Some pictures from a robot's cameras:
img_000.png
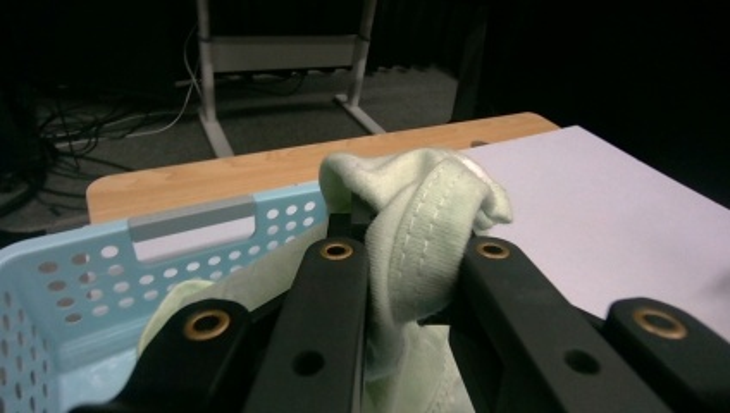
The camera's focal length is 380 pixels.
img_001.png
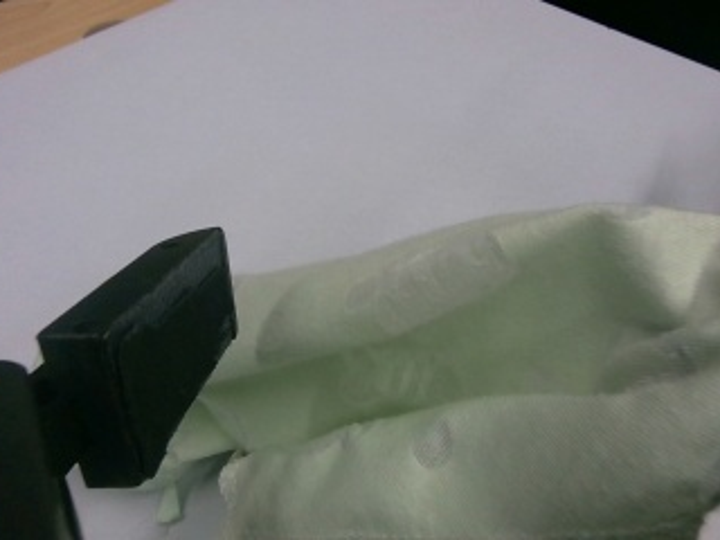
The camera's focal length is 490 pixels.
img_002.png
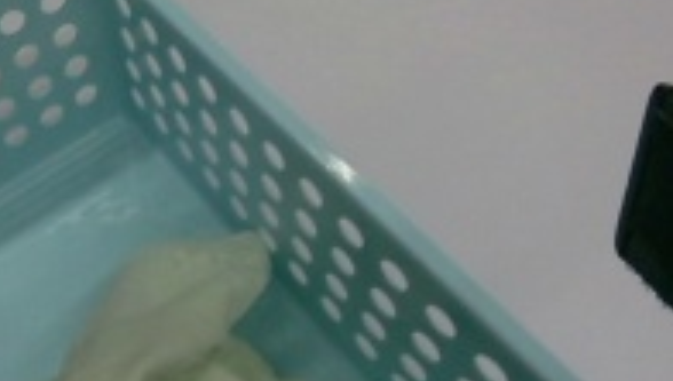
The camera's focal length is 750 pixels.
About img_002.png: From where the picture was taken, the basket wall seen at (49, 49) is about twenty-four centimetres away.
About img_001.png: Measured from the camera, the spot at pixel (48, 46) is thirty-three centimetres away.
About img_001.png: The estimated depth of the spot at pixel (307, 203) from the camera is twenty-five centimetres.
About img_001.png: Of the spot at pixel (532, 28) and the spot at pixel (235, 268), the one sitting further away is the spot at pixel (532, 28).
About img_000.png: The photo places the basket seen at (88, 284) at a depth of twenty-three centimetres.
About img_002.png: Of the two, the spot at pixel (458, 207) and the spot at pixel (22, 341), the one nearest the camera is the spot at pixel (22, 341).
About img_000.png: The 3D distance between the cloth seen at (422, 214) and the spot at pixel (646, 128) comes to one hundred twenty-two centimetres.
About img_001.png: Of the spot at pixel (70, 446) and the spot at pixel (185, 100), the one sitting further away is the spot at pixel (185, 100).
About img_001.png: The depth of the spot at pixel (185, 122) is twenty-seven centimetres.
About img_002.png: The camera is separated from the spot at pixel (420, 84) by thirty-one centimetres.
